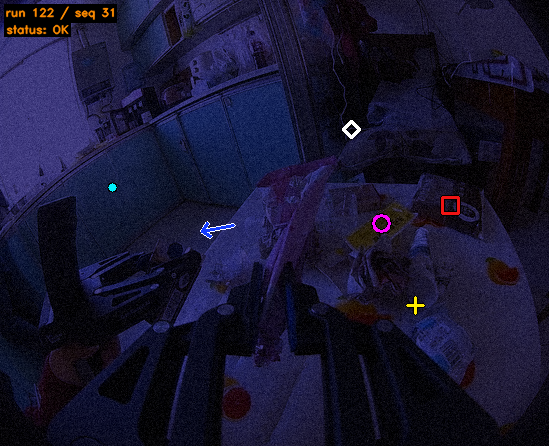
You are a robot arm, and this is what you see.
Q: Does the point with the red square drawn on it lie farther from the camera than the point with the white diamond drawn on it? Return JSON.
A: {"answer": false}
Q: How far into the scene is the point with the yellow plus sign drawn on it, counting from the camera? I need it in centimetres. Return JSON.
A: {"answer_cm": 17.7}
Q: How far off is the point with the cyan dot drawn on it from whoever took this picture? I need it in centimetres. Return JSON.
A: {"answer_cm": 117.4}
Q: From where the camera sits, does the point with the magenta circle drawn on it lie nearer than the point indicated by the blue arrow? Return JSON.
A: {"answer": true}
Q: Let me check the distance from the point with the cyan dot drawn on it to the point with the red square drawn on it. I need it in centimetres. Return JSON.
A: {"answer_cm": 170.8}
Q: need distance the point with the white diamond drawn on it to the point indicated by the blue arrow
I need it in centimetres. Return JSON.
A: {"answer_cm": 100.9}
